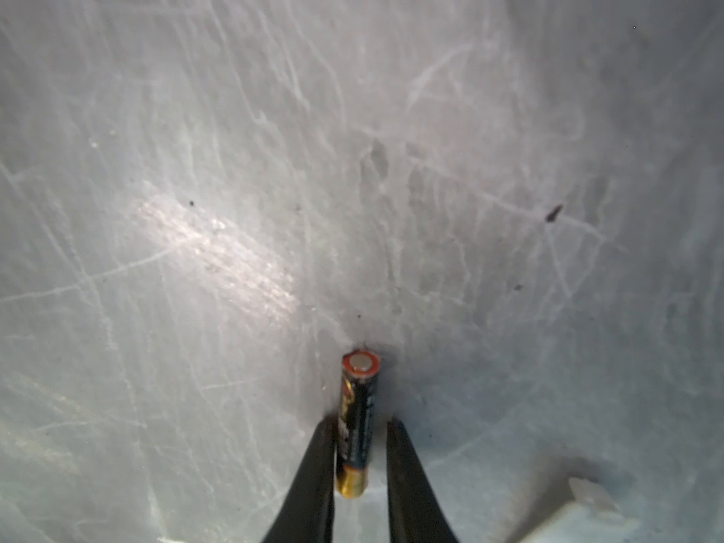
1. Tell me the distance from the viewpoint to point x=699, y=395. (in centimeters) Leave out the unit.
8.7
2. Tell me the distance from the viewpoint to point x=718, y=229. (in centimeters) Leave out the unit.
7.1
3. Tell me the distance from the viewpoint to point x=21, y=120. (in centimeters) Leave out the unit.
7.1
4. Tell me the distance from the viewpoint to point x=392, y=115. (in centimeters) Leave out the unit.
6.6
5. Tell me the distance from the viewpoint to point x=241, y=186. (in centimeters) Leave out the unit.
7.3
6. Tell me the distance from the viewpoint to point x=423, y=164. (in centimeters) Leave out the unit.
6.9
